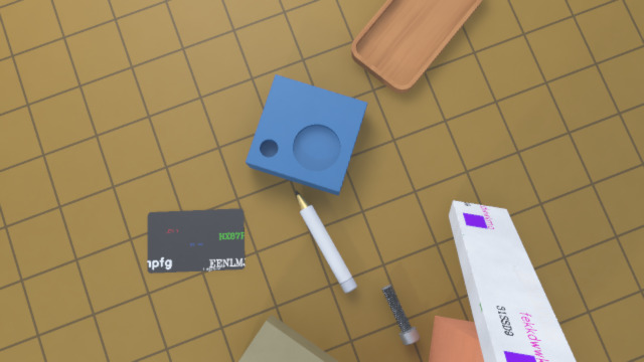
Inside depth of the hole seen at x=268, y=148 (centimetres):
1.1 centimetres
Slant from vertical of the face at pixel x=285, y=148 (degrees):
90 degrees
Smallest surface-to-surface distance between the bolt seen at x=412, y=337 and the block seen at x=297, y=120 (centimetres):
8.9 centimetres
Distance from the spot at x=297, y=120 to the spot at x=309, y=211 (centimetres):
8.0 centimetres
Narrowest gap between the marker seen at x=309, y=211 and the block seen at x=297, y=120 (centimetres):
0.7 centimetres
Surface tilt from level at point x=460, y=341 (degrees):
90 degrees
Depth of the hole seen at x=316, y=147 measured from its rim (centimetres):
0.6 centimetres
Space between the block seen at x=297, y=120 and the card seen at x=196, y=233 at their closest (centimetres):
3.7 centimetres
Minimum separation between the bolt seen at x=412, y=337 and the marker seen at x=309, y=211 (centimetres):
2.1 centimetres
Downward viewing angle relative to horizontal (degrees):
82 degrees
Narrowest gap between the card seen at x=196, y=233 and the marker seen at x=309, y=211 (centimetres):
4.9 centimetres
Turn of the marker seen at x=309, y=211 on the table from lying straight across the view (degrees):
61 degrees
